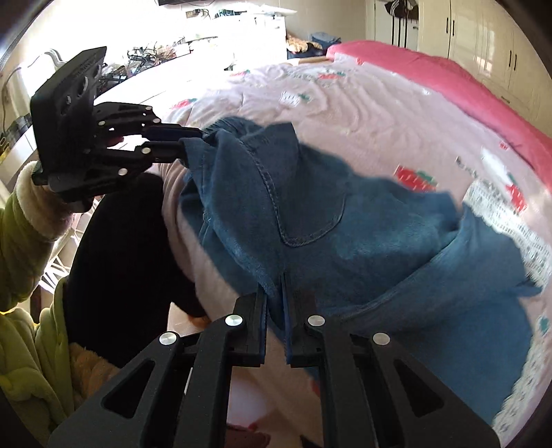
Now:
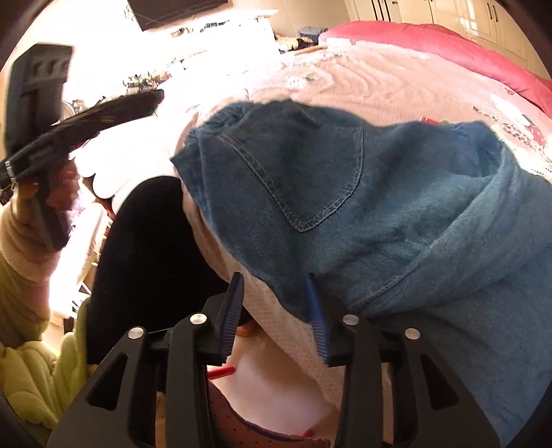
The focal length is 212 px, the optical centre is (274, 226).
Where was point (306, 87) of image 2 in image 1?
[299, 106]
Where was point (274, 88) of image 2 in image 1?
[268, 100]
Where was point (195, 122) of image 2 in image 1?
[187, 120]
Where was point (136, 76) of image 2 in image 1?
[141, 49]
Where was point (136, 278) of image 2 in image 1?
[112, 269]
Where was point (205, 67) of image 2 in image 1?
[210, 54]
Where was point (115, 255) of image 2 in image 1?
[94, 243]
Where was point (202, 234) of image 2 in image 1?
[175, 238]
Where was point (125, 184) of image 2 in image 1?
hidden
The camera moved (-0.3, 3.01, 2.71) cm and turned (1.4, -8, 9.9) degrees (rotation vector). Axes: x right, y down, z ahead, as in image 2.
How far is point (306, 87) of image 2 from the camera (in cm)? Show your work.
In image 1: (299, 106)
Lens distortion: too large to triangulate
Estimated depth ~ 33.4 cm
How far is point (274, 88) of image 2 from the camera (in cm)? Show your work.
In image 1: (268, 100)
Lens distortion: too large to triangulate
Estimated depth ~ 37.1 cm
